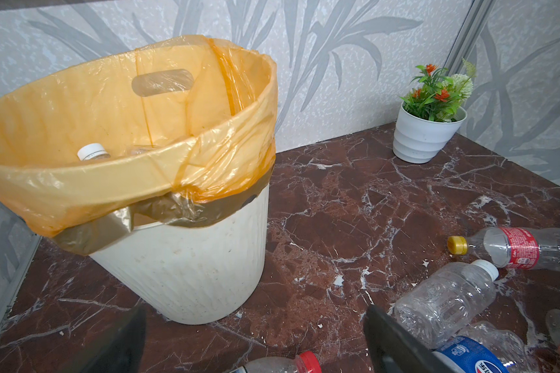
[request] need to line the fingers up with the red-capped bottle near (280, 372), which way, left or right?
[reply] Right.
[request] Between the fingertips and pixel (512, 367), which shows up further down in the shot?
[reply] In the shot, pixel (512, 367) appears further down.
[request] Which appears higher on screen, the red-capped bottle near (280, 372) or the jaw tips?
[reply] In the picture, the jaw tips appear higher than the red-capped bottle near (280, 372).
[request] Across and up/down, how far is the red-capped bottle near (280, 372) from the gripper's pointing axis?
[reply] Shift 1.3 inches right and 7.9 inches down.
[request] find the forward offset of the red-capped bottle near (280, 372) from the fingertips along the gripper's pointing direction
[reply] Roughly 3.1 inches ahead of the tips.
